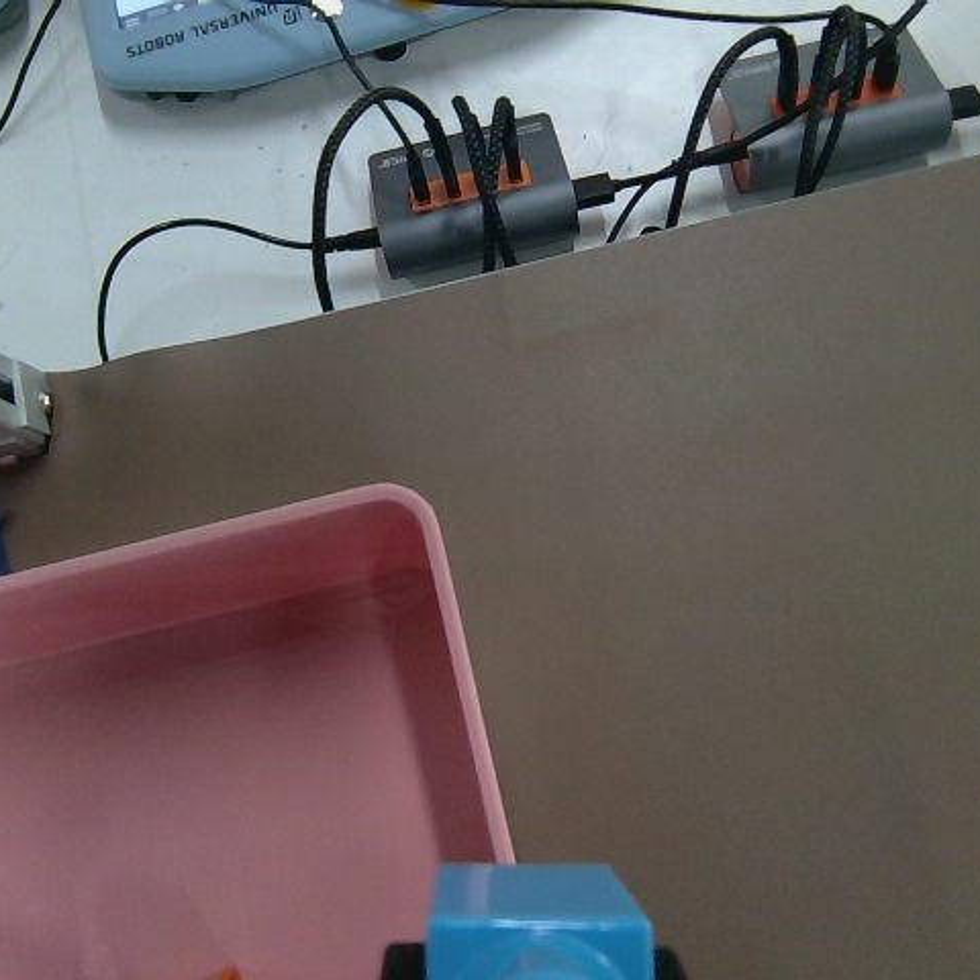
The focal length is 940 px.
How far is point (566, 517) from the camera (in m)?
0.34
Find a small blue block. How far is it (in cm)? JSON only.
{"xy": [537, 917], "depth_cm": 12.7}
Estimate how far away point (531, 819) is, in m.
0.32
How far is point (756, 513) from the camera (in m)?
0.34
